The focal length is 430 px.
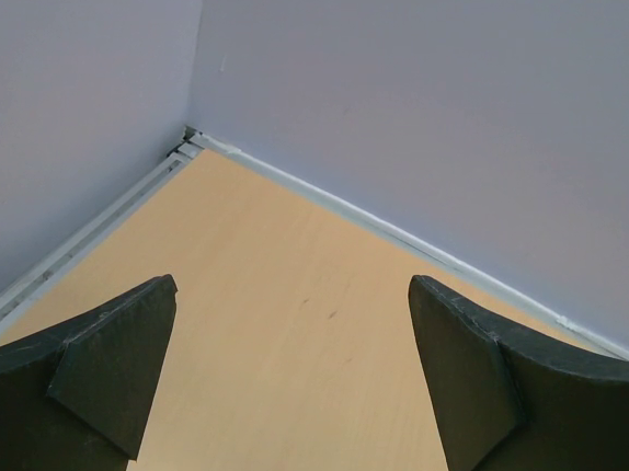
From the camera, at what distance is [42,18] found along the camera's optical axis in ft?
1.023

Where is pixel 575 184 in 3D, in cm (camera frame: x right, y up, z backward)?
(30.1, 5.9, -49.3)

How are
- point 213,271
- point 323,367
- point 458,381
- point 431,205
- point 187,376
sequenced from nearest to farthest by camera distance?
point 458,381 < point 187,376 < point 323,367 < point 213,271 < point 431,205

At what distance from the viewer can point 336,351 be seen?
44.7 cm

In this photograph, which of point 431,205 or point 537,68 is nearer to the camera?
point 537,68

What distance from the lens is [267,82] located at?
550 mm

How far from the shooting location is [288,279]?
19.30 inches

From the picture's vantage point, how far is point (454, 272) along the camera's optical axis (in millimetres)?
603

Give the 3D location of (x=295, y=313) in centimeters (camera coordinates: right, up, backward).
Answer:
(-2.1, -8.4, -46.2)

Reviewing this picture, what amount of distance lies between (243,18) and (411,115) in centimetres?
23.0

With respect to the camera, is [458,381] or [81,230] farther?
[81,230]

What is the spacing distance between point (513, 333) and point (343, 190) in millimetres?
533

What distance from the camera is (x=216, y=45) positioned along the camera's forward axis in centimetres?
54.0

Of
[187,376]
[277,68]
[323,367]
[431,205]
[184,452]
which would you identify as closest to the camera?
[184,452]

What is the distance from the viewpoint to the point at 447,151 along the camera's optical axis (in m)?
0.523

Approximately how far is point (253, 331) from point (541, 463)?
1.242ft

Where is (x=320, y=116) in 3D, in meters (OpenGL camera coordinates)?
(0.008, 0.154, -0.555)

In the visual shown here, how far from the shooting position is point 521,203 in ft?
1.748

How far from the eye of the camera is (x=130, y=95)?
1.527 feet

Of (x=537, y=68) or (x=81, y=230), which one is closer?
(x=537, y=68)

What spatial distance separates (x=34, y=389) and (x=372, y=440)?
1.229 ft

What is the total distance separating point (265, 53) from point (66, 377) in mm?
507

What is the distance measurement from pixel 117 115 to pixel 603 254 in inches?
23.64
